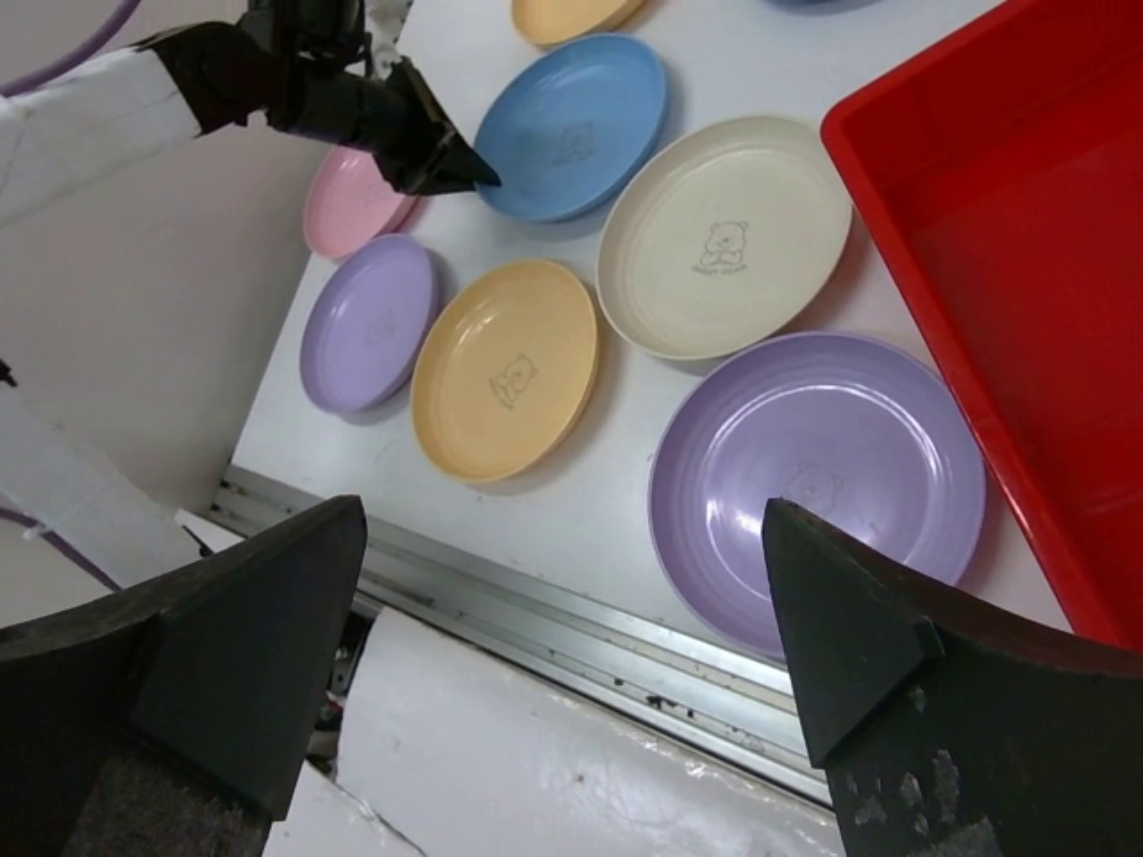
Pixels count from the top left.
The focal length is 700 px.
what is distance of the red plastic bin to the camera
No need to be exact.
Answer: 43 cm
Check which of the lilac plate at (375, 311) and the yellow plate at (509, 356) is farther from the camera.
Answer: the lilac plate
Would you say the yellow plate at (509, 356) is wider than 40 cm?
Answer: no
how far between the yellow plate at (509, 356) and the blue plate at (574, 125)
No need to be exact.
Answer: 23 cm
